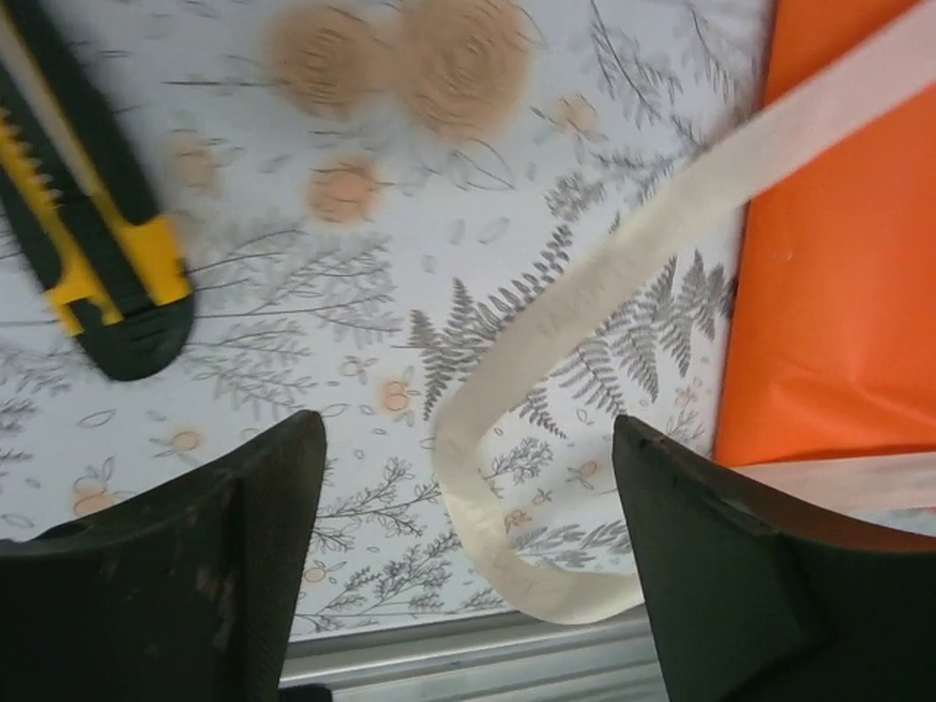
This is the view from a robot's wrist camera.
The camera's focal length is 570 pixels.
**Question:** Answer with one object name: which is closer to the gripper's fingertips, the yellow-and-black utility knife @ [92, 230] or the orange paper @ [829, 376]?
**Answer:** yellow-and-black utility knife

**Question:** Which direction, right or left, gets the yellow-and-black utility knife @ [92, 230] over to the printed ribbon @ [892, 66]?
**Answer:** right

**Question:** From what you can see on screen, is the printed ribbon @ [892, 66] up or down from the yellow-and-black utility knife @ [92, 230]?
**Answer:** up

